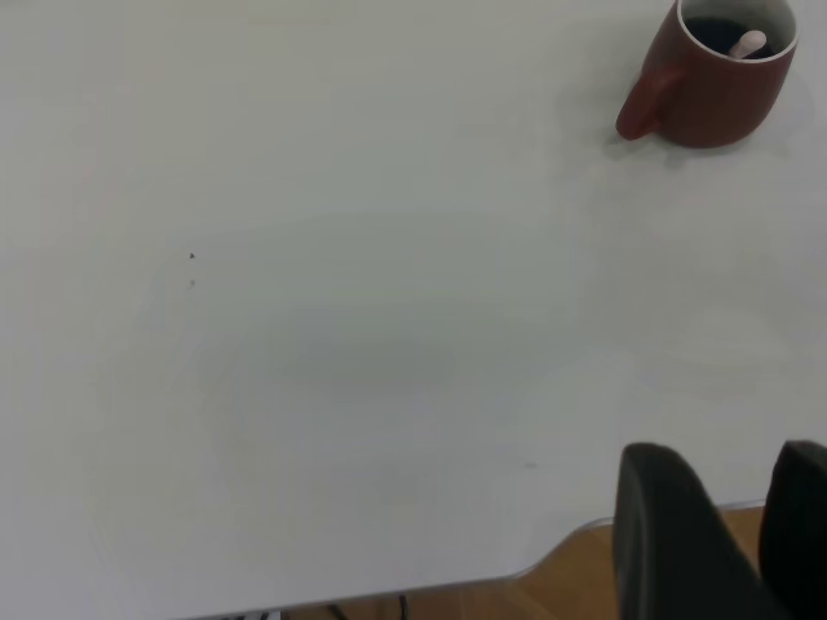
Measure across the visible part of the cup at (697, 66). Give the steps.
Physical size ≈ 8.7 cm
Edges: (652, 45), (774, 101)
Size in the image = √((774 − 652)² + (101 − 45)²) = 134 px
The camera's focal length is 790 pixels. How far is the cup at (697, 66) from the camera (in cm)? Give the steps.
Distance = focal length × physical size ÷ size in the image = 790 × 8.7 ÷ 134 = 51.3 cm
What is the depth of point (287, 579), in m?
0.440
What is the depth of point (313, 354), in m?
0.499
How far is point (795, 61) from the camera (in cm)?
60.0
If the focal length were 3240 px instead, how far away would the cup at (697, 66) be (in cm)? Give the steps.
Distance = focal length × physical size ÷ size in the image = 3240 × 8.7 ÷ 134 = 210.4 cm
